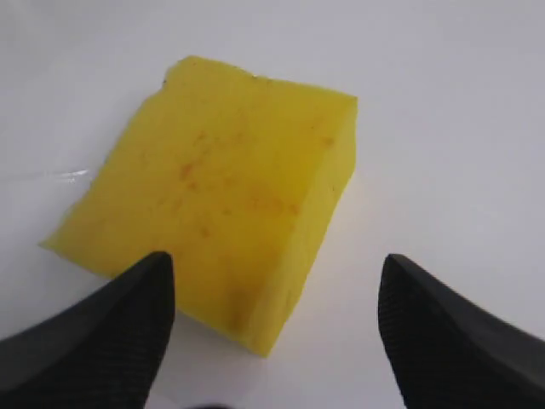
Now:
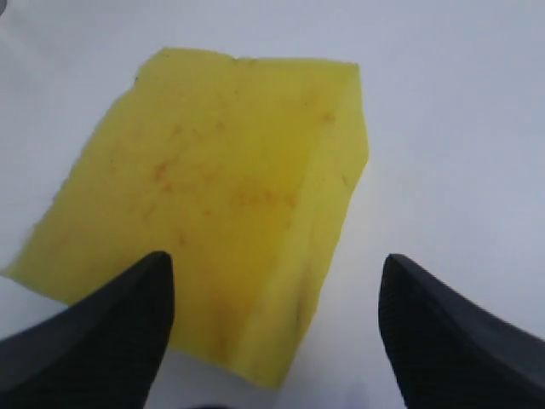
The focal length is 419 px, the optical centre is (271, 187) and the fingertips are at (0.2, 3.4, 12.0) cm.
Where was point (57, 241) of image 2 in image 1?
[94, 223]
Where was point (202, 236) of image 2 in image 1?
[221, 231]
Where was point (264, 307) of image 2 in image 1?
[269, 295]
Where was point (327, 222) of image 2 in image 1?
[318, 225]
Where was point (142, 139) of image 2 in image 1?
[170, 142]
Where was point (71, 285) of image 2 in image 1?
[106, 262]
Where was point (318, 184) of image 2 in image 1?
[316, 195]
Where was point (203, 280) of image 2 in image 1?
[221, 267]
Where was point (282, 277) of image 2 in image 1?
[284, 270]
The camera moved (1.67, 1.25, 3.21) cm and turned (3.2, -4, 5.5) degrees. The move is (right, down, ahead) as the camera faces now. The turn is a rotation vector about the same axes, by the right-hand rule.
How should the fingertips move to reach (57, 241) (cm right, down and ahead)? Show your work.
Same point in image 1: (94, 223)
Lens distortion: small
Corrected for the turn = (94, 223) rotated by (-3.2, 4, -5.5) degrees = (132, 261)
Shift in x = 132 − 57 = 75 px
Pixels from centre = 132 − 271 = -139 px
Depth = (focal length × move right − pixels from centre × move ahead) ÷ shift = (419 × 1.67 − (-139) × 3.21) ÷ 75 = (699.73 − (-446.19)) ÷ 75 = 1145.92 ÷ 75 = 15.3 cm
Right of the camera = (x − centre x) × depth ÷ focal length = (57 − 271) × 15.3 ÷ 419 = -7.8 cm
Down from the camera = (y − centre y) × depth ÷ focal length = (241 − 187) × 15.3 ÷ 419 = 2.0 cm
From the fingertips = (right, down, depth) − fingertips = (-7.8, 2.0, 15.3) − (0.2, 3.4, 12.0) = (-8.0, -1.4, 3.3) cm
Between the fingers? no
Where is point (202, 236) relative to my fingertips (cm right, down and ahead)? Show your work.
Same point in image 1: (221, 231)
Lens distortion: small
Corrected for the turn = (221, 231) rotated by (-3.2, 4, -5.5) degrees = (256, 258)
Shift in x = 256 − 202 = 54 px
Pixels from centre = 256 − 271 = -15 px
Depth = (focal length × move right − pixels from centre × move ahead) ÷ shift = (419 × 1.67 − (-15) × 3.21) ÷ 54 = (699.73 − (-48.15)) ÷ 54 = 747.88 ÷ 54 = 13.8 cm
Right of the camera = (x − centre x) × depth ÷ focal length = (202 − 271) × 13.8 ÷ 419 = -2.3 cm
Down from the camera = (y − centre y) × depth ÷ focal length = (236 − 187) × 13.8 ÷ 419 = 1.6 cm
From the fingertips = (right, down, depth) − fingertips = (-2.3, 1.6, 13.8) − (0.2, 3.4, 12.0) = (-2.5, -1.8, 1.8) cm
Between the fingers? no
